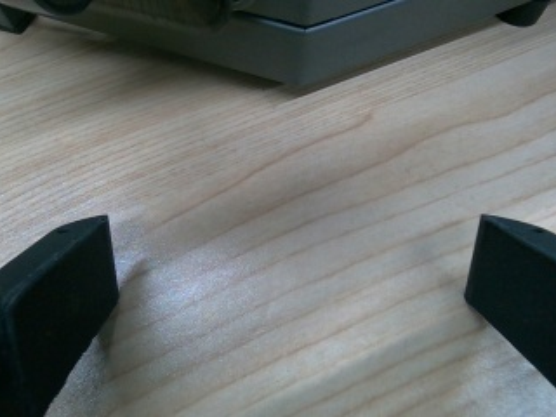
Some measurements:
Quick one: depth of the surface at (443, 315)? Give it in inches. approx. 4.9 in
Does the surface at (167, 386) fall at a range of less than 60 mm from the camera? nope
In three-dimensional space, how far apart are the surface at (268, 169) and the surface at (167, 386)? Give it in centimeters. approx. 8.5 cm
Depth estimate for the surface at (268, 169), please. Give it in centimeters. approx. 15.1 cm
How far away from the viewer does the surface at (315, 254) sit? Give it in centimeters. approx. 13.3 cm
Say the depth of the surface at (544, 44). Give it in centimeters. approx. 19.7 cm
